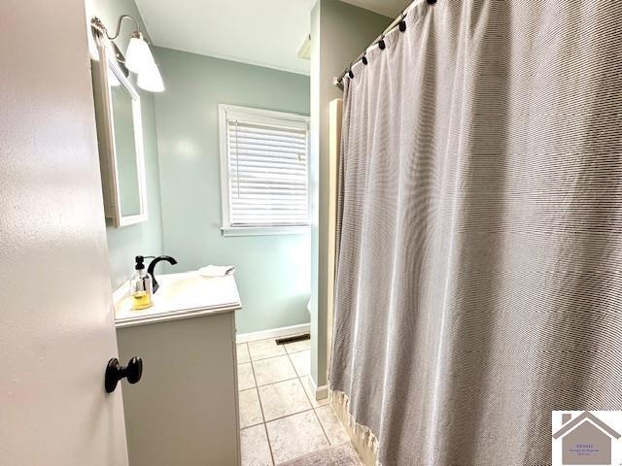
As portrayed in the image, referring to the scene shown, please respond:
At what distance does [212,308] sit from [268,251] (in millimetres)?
1258

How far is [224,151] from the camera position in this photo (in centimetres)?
202

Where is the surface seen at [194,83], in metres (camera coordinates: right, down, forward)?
(-0.91, -1.17, 1.90)

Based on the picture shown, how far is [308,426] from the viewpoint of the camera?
1456 millimetres

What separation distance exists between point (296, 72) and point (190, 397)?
243 cm

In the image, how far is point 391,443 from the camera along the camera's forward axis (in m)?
0.92

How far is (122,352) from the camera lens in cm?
94

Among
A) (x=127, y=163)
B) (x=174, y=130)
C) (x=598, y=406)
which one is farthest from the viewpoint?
(x=174, y=130)

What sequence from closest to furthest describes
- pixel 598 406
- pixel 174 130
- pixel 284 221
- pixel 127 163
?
pixel 598 406, pixel 127 163, pixel 174 130, pixel 284 221

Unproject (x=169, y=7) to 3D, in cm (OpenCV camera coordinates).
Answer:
(-85, -136, 146)

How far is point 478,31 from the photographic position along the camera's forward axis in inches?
24.5

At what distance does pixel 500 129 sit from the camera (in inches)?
23.9

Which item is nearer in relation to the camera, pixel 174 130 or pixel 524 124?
pixel 524 124

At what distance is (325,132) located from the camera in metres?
1.44

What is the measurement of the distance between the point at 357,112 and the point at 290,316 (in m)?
1.94

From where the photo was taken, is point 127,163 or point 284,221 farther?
point 284,221

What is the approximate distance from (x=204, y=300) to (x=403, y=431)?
95 cm

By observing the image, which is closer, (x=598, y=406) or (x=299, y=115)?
(x=598, y=406)

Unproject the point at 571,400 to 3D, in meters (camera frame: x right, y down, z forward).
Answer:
(0.53, 0.34, 0.49)

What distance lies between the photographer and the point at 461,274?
25.7 inches

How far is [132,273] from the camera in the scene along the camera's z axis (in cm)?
128

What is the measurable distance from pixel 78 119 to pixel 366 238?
38.5 inches

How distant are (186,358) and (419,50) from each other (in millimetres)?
1463
